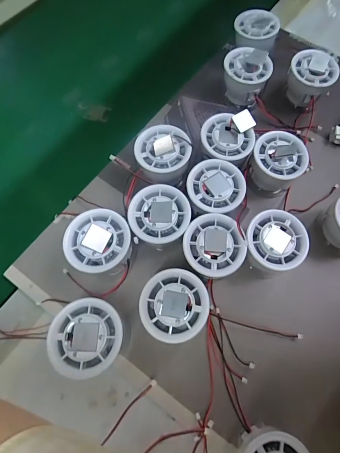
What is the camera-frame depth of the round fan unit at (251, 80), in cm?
38.4
